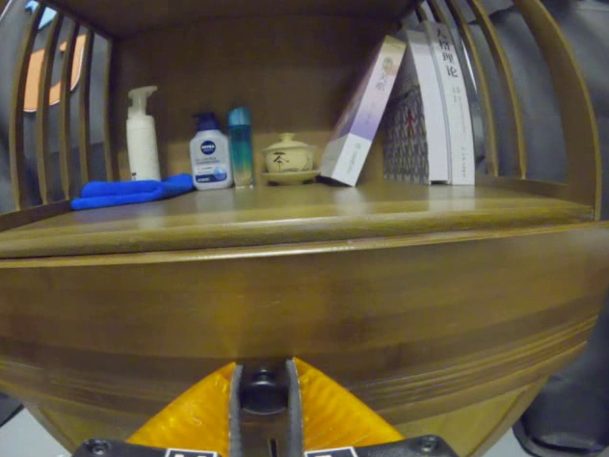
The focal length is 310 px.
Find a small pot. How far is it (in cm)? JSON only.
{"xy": [287, 155], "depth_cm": 40.9}
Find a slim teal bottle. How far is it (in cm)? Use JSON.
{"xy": [236, 120], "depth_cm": 43.2}
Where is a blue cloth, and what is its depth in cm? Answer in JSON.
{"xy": [103, 194], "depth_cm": 35.6}
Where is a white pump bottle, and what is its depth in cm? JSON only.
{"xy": [142, 129], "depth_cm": 40.8}
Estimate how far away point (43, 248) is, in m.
0.156
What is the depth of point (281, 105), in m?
0.462
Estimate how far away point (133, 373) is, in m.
0.163
